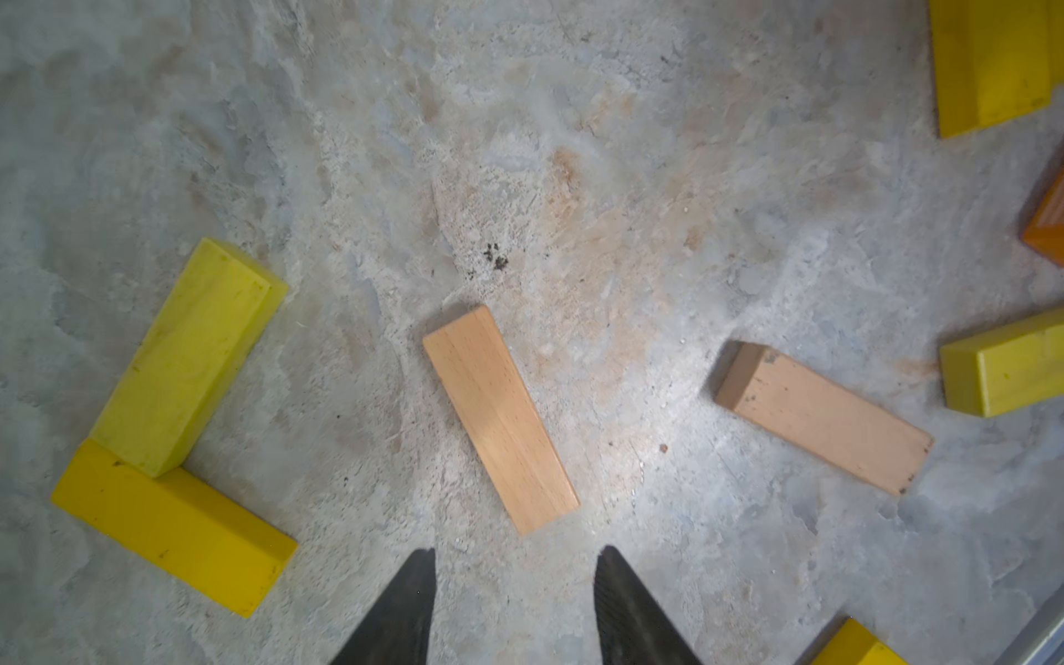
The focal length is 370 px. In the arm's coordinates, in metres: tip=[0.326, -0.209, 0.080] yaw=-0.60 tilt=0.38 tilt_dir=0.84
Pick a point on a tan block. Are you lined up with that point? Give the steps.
Tan block: at (500, 420)
Where the gripper would land: (510, 470)
Error right in the image: about -0.004 m
Error up in the image: about 0.020 m
Image right, in the arm's axes = (cos(yaw), sin(yaw)) = (cos(-0.60), sin(-0.60)) = (0.825, -0.565)
Image up, in the arm's axes = (-sin(yaw), cos(yaw)) = (0.565, 0.825)
Move = error right * image right + error up * image up = -0.004 * (0.825, -0.565) + 0.020 * (0.565, 0.825) = (0.008, 0.019) m
New position = tip + move = (0.326, -0.209) + (0.008, 0.019) = (0.334, -0.190) m
Distance to move = sqrt(0.008^2 + 0.019^2) = 0.021 m
Lined up (within 0.02 m)? 0.021 >= 0.02, so no
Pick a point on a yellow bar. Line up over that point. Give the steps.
Yellow bar: at (183, 356)
Where the gripper would land: (510, 470)
Error right in the image: about -0.120 m
Error up in the image: about 0.045 m
Image right, in the arm's axes = (cos(yaw), sin(yaw)) = (cos(-0.60), sin(-0.60)) = (0.825, -0.565)
Image up, in the arm's axes = (-sin(yaw), cos(yaw)) = (0.565, 0.825)
Move = error right * image right + error up * image up = -0.120 * (0.825, -0.565) + 0.045 * (0.565, 0.825) = (-0.074, 0.105) m
New position = tip + move = (0.326, -0.209) + (-0.074, 0.105) = (0.252, -0.104) m
Distance to move = sqrt((-0.074)^2 + 0.105^2) = 0.128 m
Already lined up (within 0.02 m)? 0.128 >= 0.02, so no
